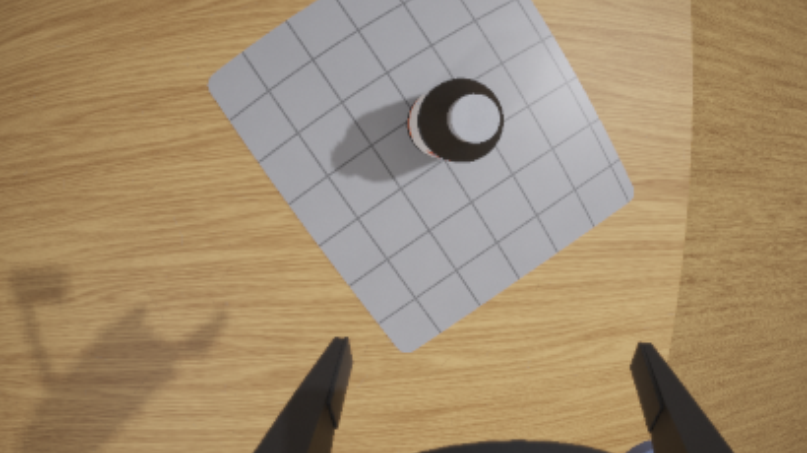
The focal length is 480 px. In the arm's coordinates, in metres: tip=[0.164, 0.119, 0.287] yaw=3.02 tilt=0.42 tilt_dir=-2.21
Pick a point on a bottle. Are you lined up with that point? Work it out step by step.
Bottle: pixel (463, 121)
Going straight down, the gripper lands at: (401, 207)
Error right in the picture ≈ 0.026 m
Error up in the picture ≈ 0.070 m
Picture right, in the arm's axes = (cos(yaw), sin(yaw)) = (cos(3.02), sin(3.02)) = (-0.993, 0.121)
Picture up, in the arm's axes = (-sin(yaw), cos(yaw)) = (-0.121, -0.993)
Move = error right · picture right + error up · picture up = 0.026 · (-0.993, 0.121) + 0.070 · (-0.121, -0.993) = (-0.034, -0.066) m
New position = tip + move = (0.164, 0.119) + (-0.034, -0.066) = (0.130, 0.053) m
Distance to move = √((-0.034)² + (-0.066)²) = 0.074 m
Lined up (within 0.02 m)? 0.074 ≥ 0.02, so no
